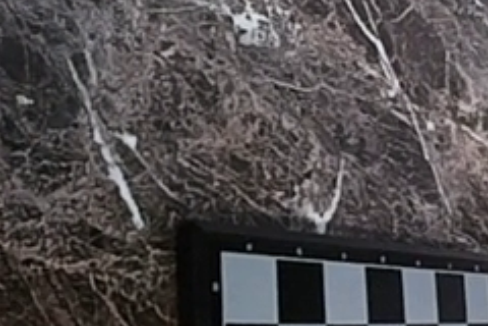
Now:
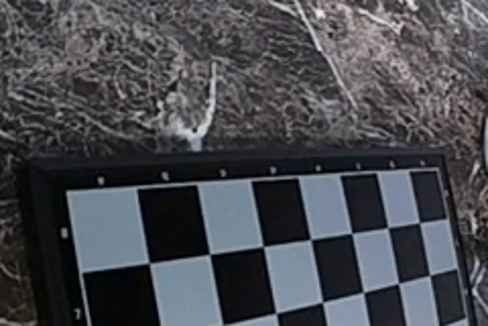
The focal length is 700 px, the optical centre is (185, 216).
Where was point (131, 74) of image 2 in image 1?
[276, 158]
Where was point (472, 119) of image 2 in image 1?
out of view
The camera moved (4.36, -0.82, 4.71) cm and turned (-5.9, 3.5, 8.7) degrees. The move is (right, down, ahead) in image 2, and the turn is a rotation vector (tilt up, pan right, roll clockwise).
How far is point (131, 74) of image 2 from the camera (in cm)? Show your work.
Match in image 1: (276, 158)
Lens distortion: small
Corrected for the turn = (276, 158) rotated by (5.9, -3.5, -8.7) degrees = (219, 75)
Disparity in x = 219 - 131 = 88 px
Pixels from centre = 219 - 185 = 34 px
Depth = (focal length · move right - pixels from centre · move ahead) / disparity = (700 · 4.36 - 34 · 4.71) / 88 = (3052 - 160.14) / 88 = 2891.86 / 88 = 32.9 cm
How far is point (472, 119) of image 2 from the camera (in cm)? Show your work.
Match in image 1: out of view, so can't triangulate
Estimated depth ≈ 49.0 cm
